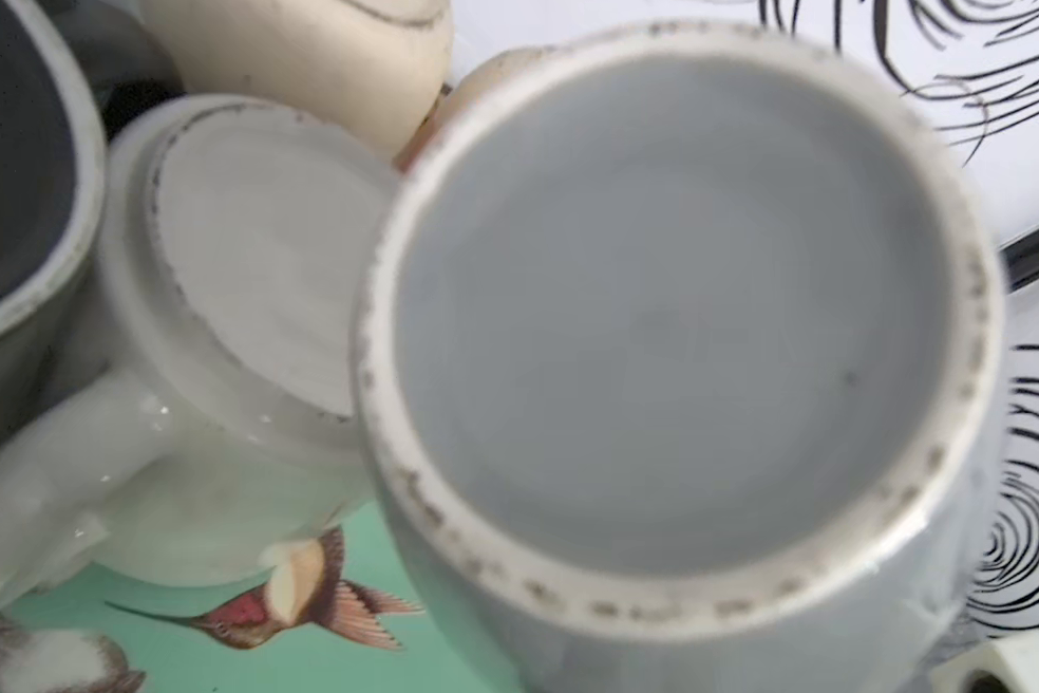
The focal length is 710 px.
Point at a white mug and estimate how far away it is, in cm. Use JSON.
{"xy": [192, 467], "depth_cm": 13.0}
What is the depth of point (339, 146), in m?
0.16
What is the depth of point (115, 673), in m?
0.16
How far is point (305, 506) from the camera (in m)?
0.15
